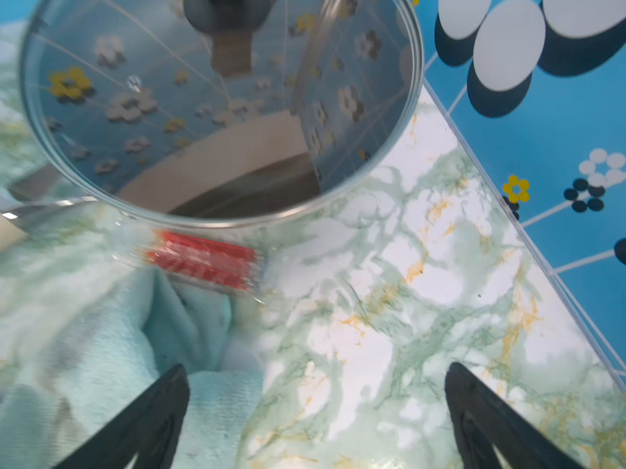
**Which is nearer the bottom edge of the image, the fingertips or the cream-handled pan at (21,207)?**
the fingertips

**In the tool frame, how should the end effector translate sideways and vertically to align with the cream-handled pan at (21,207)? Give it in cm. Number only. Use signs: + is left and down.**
+18.1, -2.6

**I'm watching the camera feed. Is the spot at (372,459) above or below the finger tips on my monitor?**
below

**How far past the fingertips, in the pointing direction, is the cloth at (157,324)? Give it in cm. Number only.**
9.4

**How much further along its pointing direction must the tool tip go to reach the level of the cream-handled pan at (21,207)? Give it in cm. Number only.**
8.8

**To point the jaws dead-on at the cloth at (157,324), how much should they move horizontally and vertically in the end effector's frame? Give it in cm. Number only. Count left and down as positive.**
+12.4, +7.2

